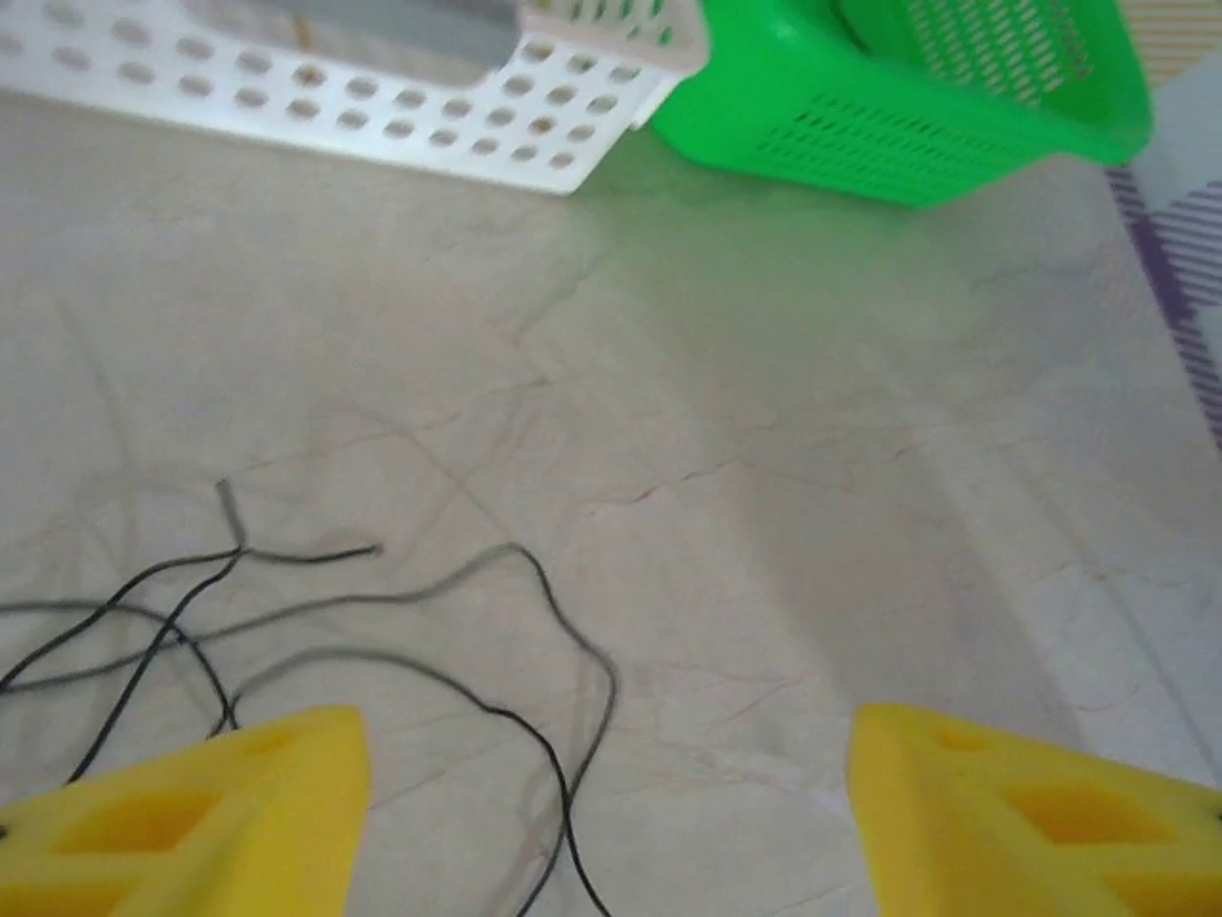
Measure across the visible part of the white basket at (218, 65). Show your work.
Physical span ≈ 18.2 cm
Edge pixels: (44, 96), (665, 96)
Span in the image = 665 - 44 = 621 px
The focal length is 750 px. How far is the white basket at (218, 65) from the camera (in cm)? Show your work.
Distance from the camera = focal length × physical span / span in the image = 750 × 18.2 / 621 = 22.0 cm
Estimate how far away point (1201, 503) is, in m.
0.45
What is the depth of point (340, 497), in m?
0.22
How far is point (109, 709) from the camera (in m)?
0.18
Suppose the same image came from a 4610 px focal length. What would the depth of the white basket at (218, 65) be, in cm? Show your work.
Distance from the camera = focal length × physical span / span in the image = 4610 × 18.2 / 621 = 135.1 cm
